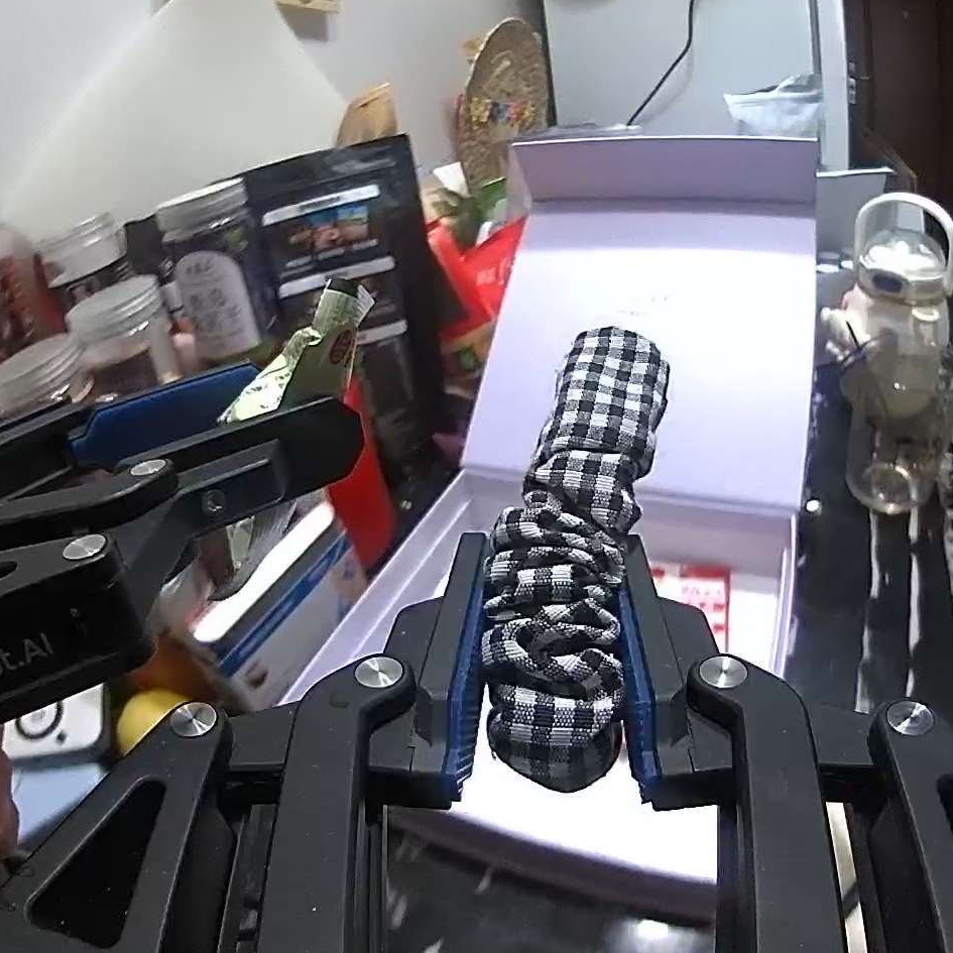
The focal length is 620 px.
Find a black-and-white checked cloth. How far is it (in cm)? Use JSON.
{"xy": [554, 672], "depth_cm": 8.6}
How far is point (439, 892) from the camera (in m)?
0.215
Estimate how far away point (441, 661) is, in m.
0.081
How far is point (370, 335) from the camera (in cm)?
44.6
